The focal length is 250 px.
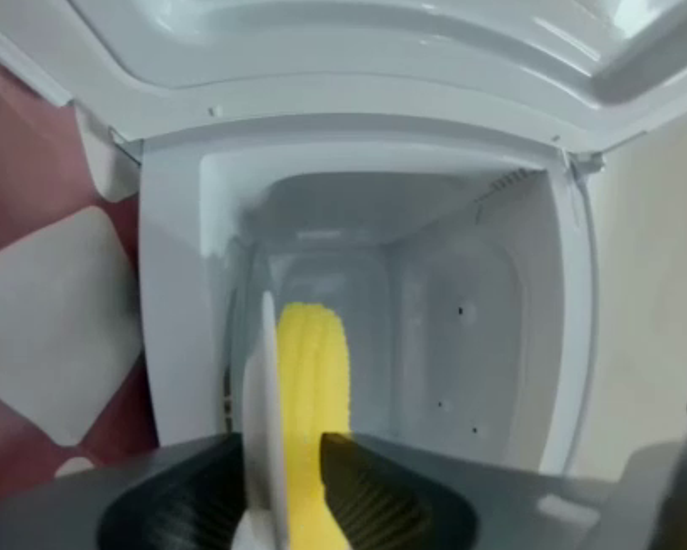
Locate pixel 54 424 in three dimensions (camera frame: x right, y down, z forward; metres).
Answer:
(-0.085, 0.044, 0.037)

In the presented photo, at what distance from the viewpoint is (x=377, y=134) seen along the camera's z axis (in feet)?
0.343

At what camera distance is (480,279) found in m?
0.202

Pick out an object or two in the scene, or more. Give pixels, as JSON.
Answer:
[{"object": "corn", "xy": [311, 382]}]

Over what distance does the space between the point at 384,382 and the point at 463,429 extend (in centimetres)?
16.2

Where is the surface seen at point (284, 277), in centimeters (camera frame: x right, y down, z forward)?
(-8.1, 0.3, 34.8)

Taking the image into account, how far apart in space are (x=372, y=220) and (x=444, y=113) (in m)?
0.171

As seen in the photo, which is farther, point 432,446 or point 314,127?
point 432,446

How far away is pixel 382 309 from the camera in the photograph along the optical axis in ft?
1.227

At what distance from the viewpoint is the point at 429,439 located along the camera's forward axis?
0.269 meters

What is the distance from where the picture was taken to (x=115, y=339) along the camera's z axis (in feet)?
0.246

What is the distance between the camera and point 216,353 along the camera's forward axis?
0.308ft

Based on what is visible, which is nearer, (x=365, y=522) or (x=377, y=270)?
(x=365, y=522)

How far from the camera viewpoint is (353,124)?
99 millimetres

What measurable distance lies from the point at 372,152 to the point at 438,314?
20.9 cm

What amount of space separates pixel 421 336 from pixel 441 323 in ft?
0.166

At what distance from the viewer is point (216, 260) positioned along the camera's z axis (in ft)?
0.343

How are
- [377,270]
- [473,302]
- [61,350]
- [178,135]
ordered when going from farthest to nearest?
[377,270] > [473,302] > [178,135] > [61,350]
